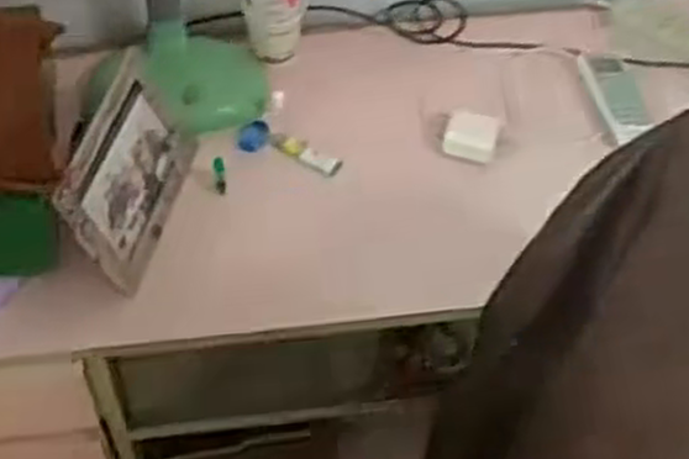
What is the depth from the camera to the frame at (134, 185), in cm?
94.3
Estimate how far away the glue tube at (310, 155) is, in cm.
102.0
